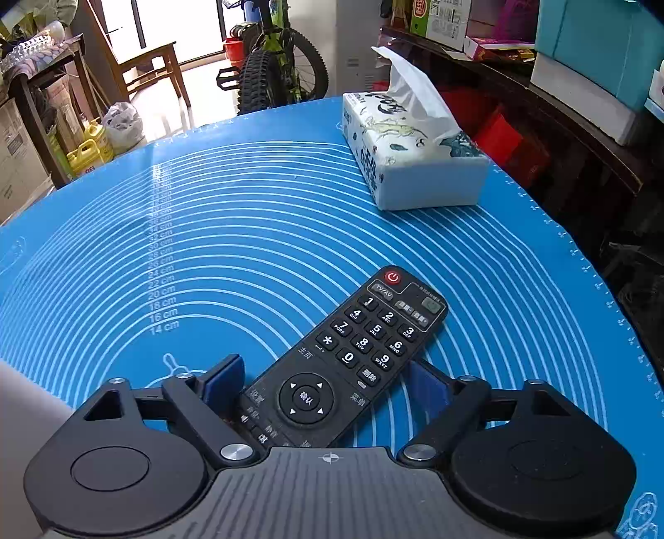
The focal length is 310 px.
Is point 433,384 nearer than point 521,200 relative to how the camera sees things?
Yes

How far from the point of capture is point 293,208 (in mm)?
231

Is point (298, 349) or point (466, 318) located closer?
point (298, 349)

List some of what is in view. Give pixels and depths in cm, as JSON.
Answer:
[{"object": "black remote control", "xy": [345, 365], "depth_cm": 14.4}, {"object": "tissue pack", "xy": [415, 162], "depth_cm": 19.1}]

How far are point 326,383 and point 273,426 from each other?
32 millimetres

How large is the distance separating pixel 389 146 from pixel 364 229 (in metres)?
0.062

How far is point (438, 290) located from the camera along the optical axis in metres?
0.190

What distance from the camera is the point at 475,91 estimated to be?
73.1cm

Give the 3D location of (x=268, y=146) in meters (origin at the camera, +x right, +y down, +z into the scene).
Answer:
(-0.063, -0.147, 0.285)

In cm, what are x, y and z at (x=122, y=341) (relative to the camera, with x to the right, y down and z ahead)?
(-13.8, 3.2, 16.9)

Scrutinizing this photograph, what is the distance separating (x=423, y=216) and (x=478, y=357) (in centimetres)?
11.6

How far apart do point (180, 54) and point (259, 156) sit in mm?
2773

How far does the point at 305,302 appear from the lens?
185mm

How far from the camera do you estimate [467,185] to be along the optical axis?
8.37 inches

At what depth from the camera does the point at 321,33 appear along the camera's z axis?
0.999 meters

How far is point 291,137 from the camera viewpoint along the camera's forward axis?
0.293m

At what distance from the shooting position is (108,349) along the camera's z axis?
0.166 m

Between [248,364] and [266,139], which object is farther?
[266,139]
